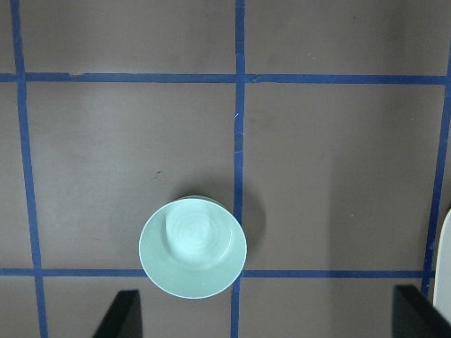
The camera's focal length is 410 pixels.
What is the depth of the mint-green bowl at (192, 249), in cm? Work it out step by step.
True span: about 11.5 cm
Edges: (156, 285), (229, 212)
Span in the image = sqrt((229 - 156)^2 + (285 - 212)^2) = 103 px
Depth = focal length * true span / span in the image = 410 * 11.5 / 103 = 45.8 cm
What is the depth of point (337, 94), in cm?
46.8
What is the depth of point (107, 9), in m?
0.447
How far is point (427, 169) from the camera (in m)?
0.487
